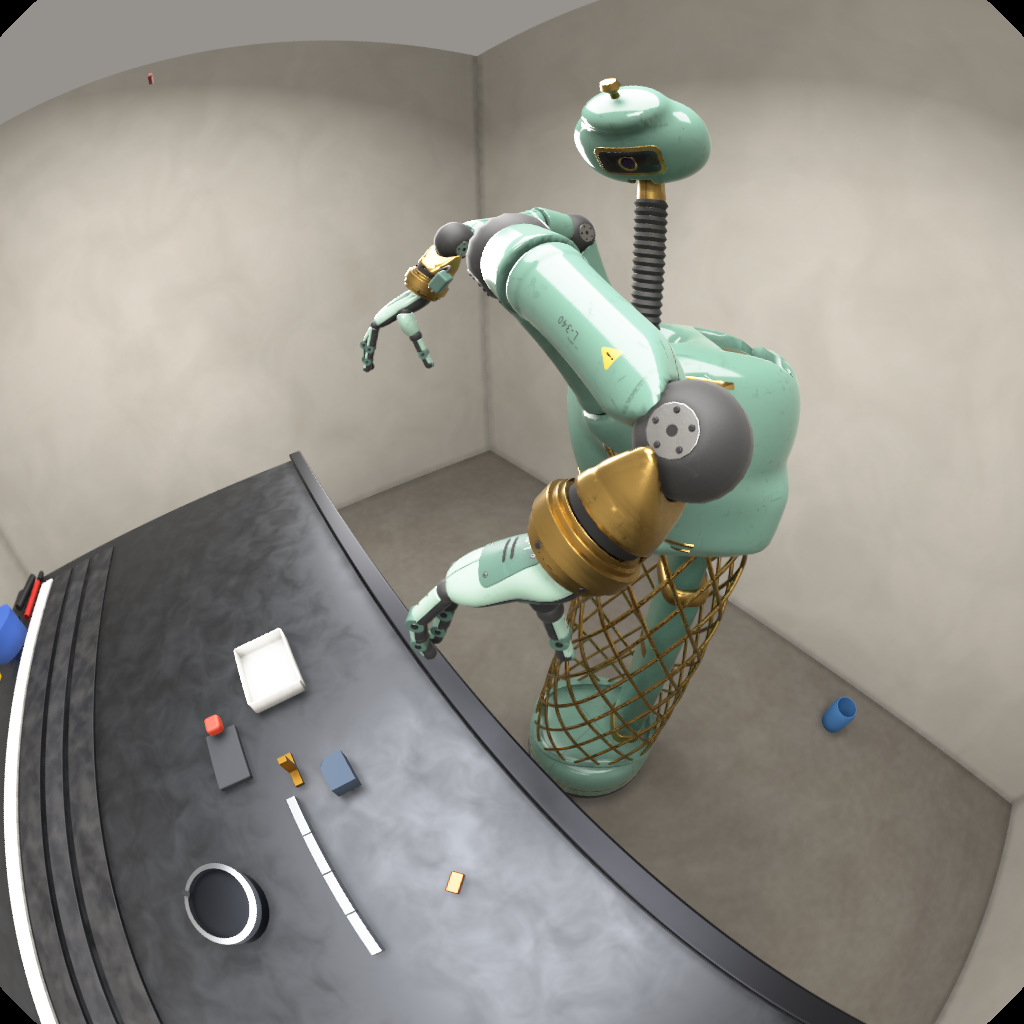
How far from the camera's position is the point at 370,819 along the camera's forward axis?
16.55 inches

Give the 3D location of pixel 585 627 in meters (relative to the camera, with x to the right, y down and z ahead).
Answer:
(0.310, 0.488, 1.715)

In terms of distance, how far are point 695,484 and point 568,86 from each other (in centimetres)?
222.3

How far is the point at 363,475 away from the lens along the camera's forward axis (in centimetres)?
246.5

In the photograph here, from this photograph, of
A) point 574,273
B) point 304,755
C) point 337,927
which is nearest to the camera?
point 574,273

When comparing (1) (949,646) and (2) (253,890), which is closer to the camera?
(2) (253,890)

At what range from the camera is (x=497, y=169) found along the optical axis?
1.801 metres

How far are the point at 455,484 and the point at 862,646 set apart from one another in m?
2.392

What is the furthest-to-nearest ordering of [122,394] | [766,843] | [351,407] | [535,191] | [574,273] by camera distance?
[351,407] > [535,191] > [122,394] > [766,843] > [574,273]

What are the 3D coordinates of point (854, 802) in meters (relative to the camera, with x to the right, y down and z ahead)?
(1.244, 1.055, 0.901)

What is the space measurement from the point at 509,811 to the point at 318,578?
57.7 centimetres

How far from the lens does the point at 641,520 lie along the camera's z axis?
6.76 inches

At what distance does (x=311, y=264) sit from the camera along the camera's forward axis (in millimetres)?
1677

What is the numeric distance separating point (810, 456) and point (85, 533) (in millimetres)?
3353

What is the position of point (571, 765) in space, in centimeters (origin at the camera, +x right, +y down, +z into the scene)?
(17.0, 72.3, 104.4)

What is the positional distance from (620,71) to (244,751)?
2410 millimetres

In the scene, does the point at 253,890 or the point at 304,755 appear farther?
the point at 304,755

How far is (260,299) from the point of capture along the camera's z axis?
160.5 cm

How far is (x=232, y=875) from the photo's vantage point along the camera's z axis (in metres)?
0.297

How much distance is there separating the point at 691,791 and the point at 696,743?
18.9cm

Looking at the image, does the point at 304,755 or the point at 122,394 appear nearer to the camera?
the point at 304,755

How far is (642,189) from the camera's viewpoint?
15.64 inches

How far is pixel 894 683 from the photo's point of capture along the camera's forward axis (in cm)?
112.2
